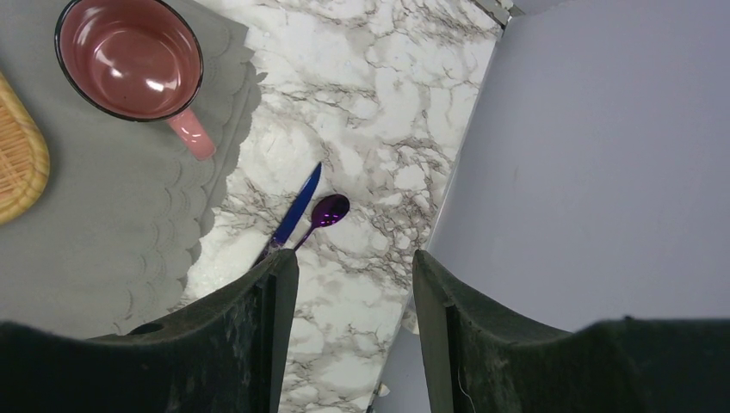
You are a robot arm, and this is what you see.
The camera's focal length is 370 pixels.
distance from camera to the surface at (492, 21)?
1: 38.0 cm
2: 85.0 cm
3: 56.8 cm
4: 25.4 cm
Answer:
3: 56.8 cm
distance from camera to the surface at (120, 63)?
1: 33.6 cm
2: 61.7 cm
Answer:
1: 33.6 cm
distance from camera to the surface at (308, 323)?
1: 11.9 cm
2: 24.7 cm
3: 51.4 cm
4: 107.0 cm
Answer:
3: 51.4 cm
